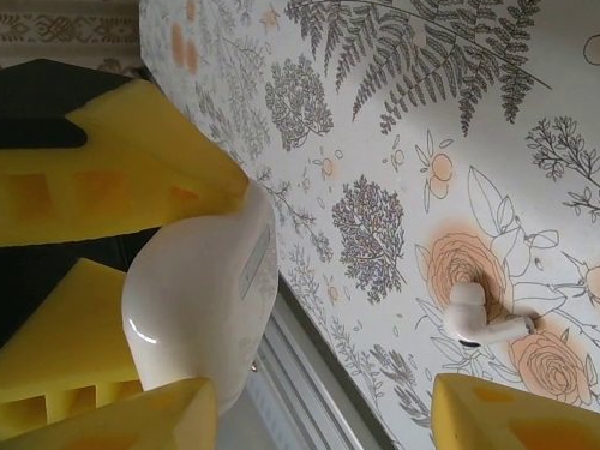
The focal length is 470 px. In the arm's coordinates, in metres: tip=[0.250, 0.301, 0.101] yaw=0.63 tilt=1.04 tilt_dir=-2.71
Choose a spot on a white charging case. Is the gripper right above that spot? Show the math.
White charging case: at (201, 292)
Going straight down, the gripper lands at: (582, 292)
Error right in the picture ≈ -0.012 m
Error up in the picture ≈ 0.022 m
Picture right, in the arm's axes = (cos(yaw), sin(yaw)) = (cos(0.63), sin(0.63)) = (0.808, 0.589)
Picture up, in the arm's axes = (-sin(yaw), cos(yaw)) = (-0.589, 0.808)
Move = error right * picture right + error up * picture up = -0.012 * (0.808, 0.589) + 0.022 * (-0.589, 0.808) = (-0.023, 0.011) m
Target = tip + move = (0.250, 0.301) + (-0.023, 0.011) = (0.227, 0.312) m
Length of the move = sqrt((-0.023)^2 + 0.011^2) = 0.025 m
Lined up (within 0.02 m)? 0.025 >= 0.02, so no
